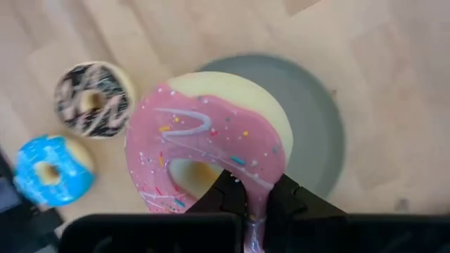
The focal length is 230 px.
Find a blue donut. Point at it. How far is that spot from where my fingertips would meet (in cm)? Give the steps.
Where the fingertips would meet: at (248, 166), depth ≈ 10.9 cm
Blue donut: at (47, 151), depth ≈ 24.1 cm
Ahead = object depth - fingertip depth = 24.1 - 10.9 = 13.2 cm
Right of the fingertips ≈ -20.2 cm
Down from the fingertips ≈ 0.7 cm
Straight-line distance = √(ahead² + right² + down²) = √(13.2² + (-20.2)² + 0.7²) = 24.1 cm
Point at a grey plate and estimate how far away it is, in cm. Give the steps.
Pixel: (314, 167)
Edge pixels: (242, 55), (339, 171)
Size in pixels = √((339 - 242)² + (171 - 55)²) = 151 px
Physical size ≈ 16.6 cm
Distance = focal length · physical size / size in pixels = 230 · 16.6 / 151 = 25.3 cm
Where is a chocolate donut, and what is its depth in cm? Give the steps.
Pixel: (94, 98)
Edge pixels: (55, 100), (133, 100)
Size in pixels = 133 - 55 = 78 px
Physical size ≈ 7.9 cm
Distance = focal length · physical size / size in pixels = 230 · 7.9 / 78 = 23.3 cm
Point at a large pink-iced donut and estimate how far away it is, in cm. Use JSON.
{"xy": [209, 119], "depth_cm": 8.1}
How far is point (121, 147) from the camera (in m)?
0.27
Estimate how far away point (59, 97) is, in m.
0.23
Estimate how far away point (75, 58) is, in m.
0.25
